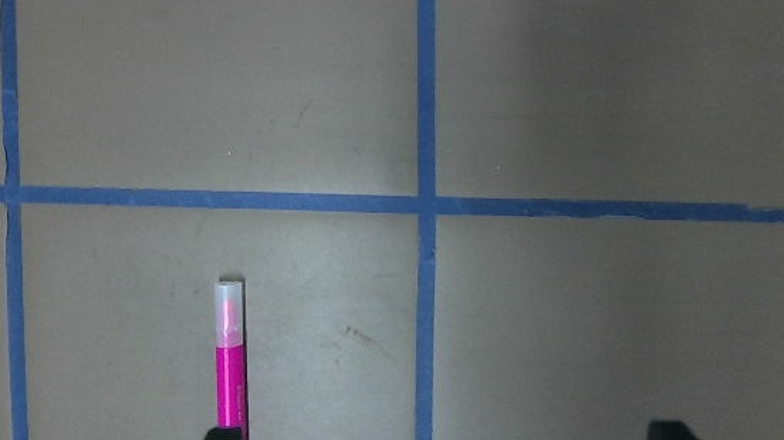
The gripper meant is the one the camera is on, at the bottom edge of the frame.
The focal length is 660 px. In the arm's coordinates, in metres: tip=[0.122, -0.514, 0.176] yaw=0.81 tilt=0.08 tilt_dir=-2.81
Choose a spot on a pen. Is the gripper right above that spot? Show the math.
Pen: pixel (229, 378)
Spot straight below the gripper: (438, 286)
Gap right in the image ≈ -0.114 m
Gap up in the image ≈ -0.051 m
Image right, in the arm's axes = (cos(yaw), sin(yaw)) = (cos(0.81), sin(0.81)) = (0.689, 0.724)
Image up, in the arm's axes = (-sin(yaw), cos(yaw)) = (-0.724, 0.689)
Move = gap right · image right + gap up · image up = -0.114 · (0.689, 0.724) + (-0.051) · (-0.724, 0.689) = (-0.042, -0.118) m
New position = tip + move = (0.122, -0.514) + (-0.042, -0.118) = (0.080, -0.632) m
Length of the move = √((-0.042)² + (-0.118)²) = 0.125 m
Lined up (within 0.02 m)? 0.125 ≥ 0.02, so no
